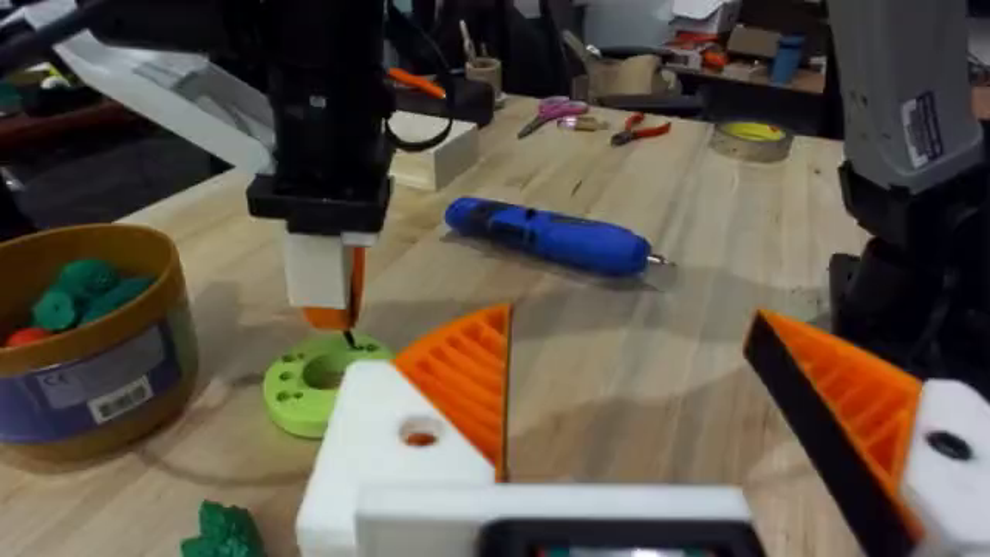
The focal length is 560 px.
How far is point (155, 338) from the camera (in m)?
0.334
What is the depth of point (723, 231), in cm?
60.4
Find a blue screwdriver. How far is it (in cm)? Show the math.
Pixel: (593, 246)
Edges: (446, 217), (669, 261)
Size in pixels = sqrt((669 - 446)^2 + (261 - 217)^2) = 227 px
Physical size: about 22.4 cm
Depth = focal length * physical size / size in pixels = 560 * 22.4 / 227 = 55.3 cm
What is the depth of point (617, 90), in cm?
153.0
